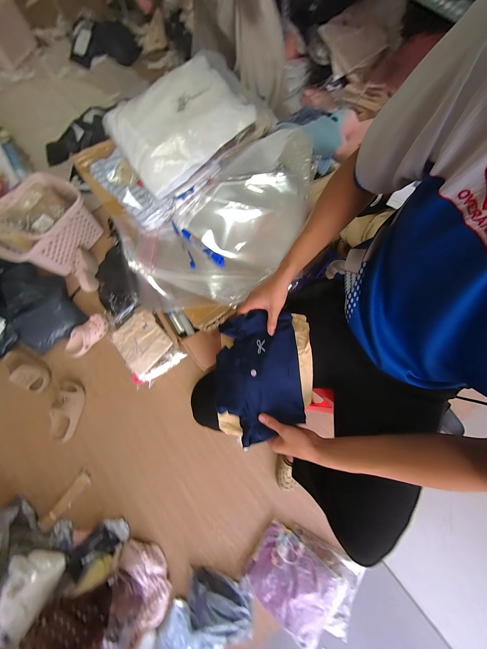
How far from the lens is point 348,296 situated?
1.277 ft

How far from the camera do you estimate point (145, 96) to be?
1.557ft

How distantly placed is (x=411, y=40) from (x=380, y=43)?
127 millimetres

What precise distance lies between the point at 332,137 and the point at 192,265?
494 millimetres

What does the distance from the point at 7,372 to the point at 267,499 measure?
1311 mm

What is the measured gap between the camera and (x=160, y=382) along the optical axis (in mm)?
970

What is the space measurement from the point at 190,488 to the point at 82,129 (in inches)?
81.05

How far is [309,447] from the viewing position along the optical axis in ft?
1.292

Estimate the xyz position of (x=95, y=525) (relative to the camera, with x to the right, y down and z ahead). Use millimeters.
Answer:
(-589, 800, 816)

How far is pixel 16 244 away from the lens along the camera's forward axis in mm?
917

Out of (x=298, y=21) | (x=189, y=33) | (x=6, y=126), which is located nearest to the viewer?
(x=298, y=21)

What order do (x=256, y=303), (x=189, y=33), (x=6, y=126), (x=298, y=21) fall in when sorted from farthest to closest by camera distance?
(x=189, y=33)
(x=6, y=126)
(x=298, y=21)
(x=256, y=303)

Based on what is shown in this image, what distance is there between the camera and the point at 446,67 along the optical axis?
0.159m

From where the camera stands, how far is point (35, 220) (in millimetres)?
935

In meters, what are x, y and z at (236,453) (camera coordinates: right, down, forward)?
(-0.031, 0.602, 0.954)

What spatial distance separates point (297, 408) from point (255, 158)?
23.06 inches

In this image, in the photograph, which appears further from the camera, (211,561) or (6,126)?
(6,126)

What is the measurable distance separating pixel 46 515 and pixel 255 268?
4.136ft

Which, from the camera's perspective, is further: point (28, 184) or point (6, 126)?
point (6, 126)

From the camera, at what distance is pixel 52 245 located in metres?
0.932

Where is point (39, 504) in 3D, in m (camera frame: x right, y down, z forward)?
(-0.824, 0.729, 0.829)

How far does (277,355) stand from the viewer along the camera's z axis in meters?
0.441

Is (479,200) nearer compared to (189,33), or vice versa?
(479,200)
